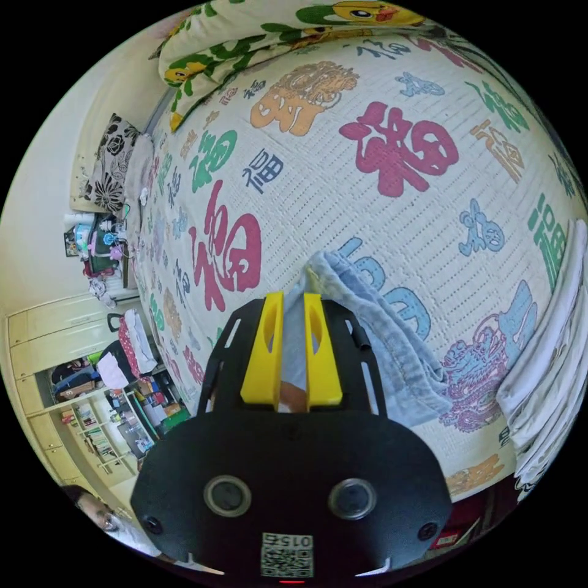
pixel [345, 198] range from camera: 6.4 in
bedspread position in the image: [378, 203]
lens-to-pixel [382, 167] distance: 5.3 in
